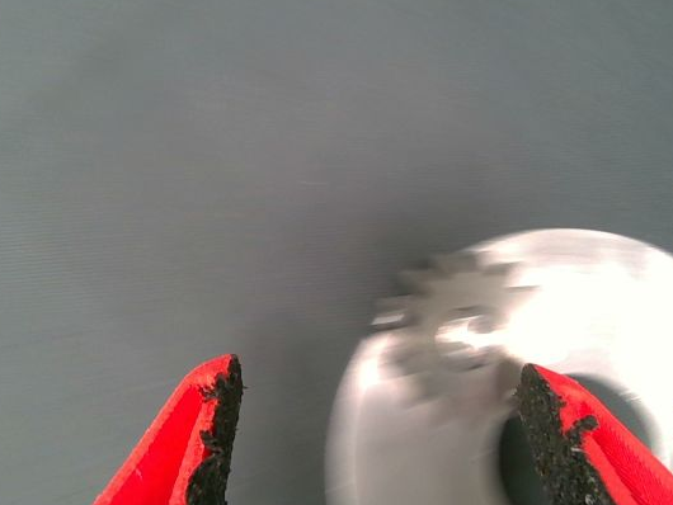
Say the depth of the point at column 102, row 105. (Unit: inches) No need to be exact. 6 in
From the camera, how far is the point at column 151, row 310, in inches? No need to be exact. 6 in
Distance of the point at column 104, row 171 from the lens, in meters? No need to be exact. 0.15 m
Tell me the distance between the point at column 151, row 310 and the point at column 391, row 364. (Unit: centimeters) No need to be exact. 7 cm
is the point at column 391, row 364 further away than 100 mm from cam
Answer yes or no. Yes
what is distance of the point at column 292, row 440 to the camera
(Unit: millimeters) 141 mm
